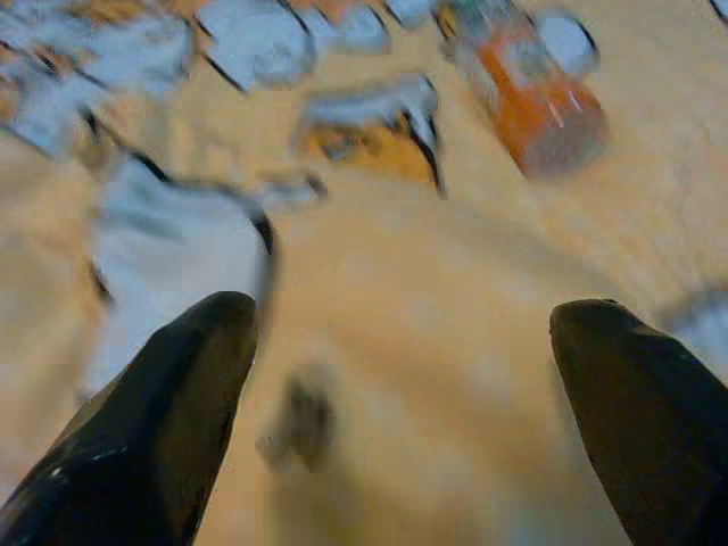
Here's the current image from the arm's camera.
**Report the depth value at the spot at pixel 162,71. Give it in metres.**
0.38 m

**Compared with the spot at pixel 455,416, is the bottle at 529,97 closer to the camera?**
no

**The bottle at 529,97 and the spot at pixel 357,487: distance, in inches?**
10 in

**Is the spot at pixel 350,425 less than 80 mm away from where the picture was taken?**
no

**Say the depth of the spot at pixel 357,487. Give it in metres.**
0.12 m

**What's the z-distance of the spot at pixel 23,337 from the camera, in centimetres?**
19 cm

